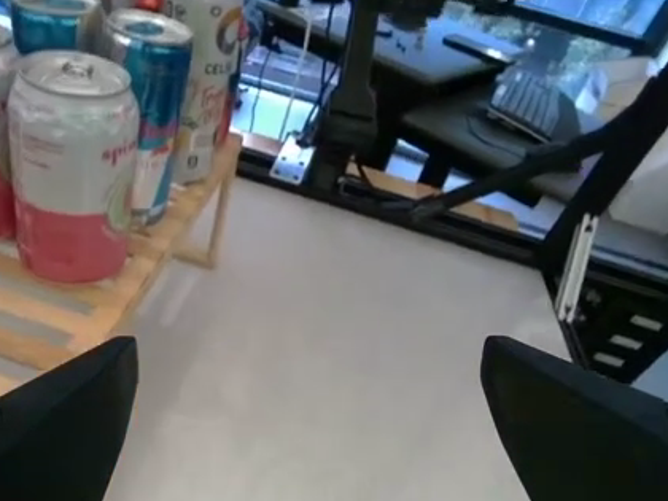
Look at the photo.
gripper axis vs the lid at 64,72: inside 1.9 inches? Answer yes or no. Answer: No
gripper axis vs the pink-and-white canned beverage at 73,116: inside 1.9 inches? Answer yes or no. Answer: No
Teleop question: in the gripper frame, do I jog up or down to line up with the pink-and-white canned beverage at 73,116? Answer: Up
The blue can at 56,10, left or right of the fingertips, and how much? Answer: Left: 5.0 inches
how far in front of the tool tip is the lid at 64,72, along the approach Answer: Around 6.8 inches
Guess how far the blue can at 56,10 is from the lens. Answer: Around 11.5 inches
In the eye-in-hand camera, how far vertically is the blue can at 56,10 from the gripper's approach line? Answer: Up: 3.7 inches
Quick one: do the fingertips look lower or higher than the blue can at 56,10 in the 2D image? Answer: Lower
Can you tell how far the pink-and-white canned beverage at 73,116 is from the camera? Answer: Around 9.5 inches
